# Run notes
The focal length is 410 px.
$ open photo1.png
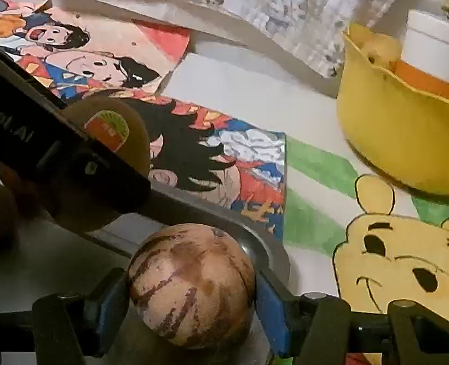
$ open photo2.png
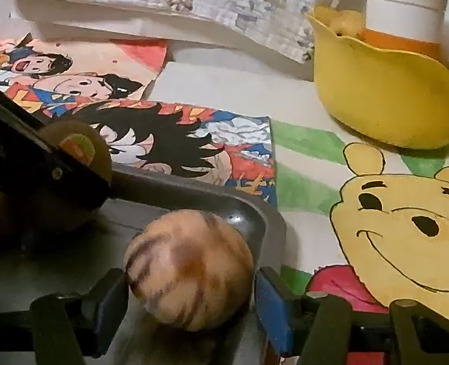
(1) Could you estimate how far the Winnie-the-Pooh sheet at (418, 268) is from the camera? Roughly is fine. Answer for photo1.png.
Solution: ~27 cm
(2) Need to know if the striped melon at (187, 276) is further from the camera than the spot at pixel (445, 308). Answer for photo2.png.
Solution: no
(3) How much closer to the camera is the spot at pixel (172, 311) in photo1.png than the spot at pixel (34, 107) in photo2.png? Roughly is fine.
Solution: 23 cm
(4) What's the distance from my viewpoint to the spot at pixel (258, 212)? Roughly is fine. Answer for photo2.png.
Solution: ~23 cm
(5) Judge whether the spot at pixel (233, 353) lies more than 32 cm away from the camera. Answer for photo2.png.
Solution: no
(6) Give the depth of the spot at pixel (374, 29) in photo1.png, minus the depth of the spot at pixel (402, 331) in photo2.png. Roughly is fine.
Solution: 35 cm
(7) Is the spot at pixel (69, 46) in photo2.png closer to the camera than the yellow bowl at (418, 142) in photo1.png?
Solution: no
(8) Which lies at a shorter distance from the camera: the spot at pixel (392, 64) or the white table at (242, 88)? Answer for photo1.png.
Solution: the spot at pixel (392, 64)
